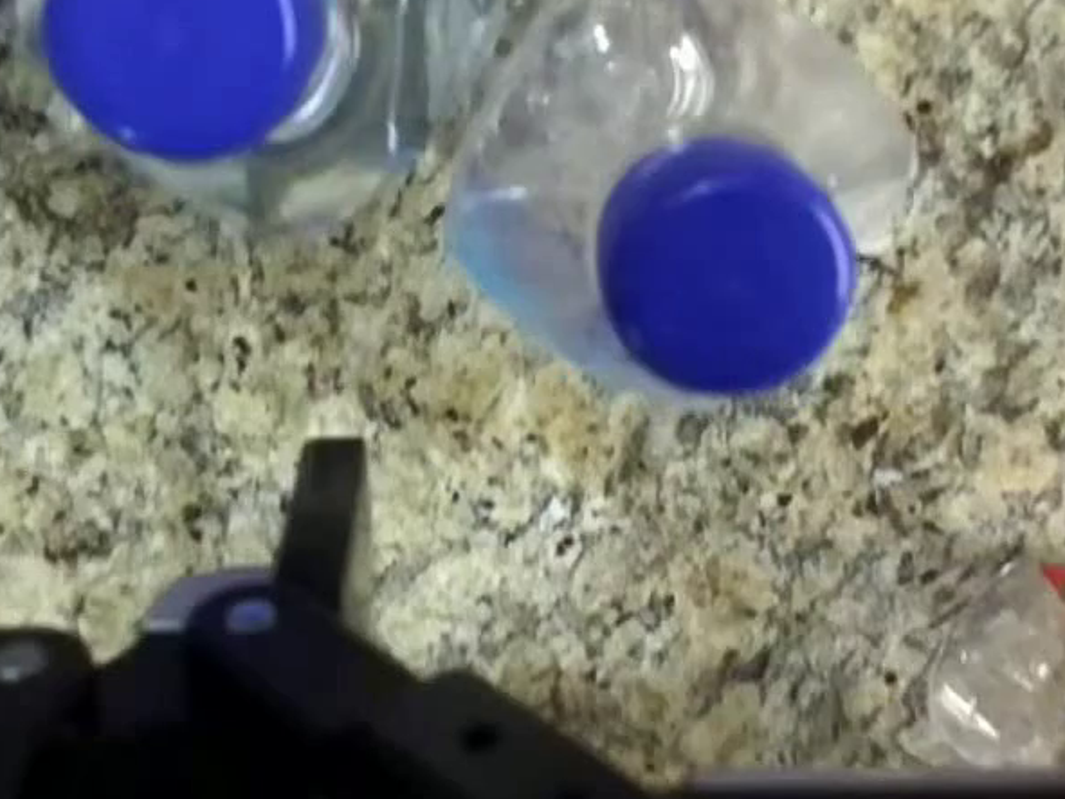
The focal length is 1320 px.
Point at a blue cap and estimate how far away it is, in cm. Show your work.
Position in the image: (725, 258)
Edges: (597, 266), (855, 266)
Size in the image = 855 - 597 = 258 px
Actual size ~ 3.0 cm
Distance from the camera = focal length * actual size / size in the image = 1320 * 3.0 / 258 = 15.3 cm
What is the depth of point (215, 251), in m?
0.339
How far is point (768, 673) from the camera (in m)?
0.378
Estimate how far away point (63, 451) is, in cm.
35.8
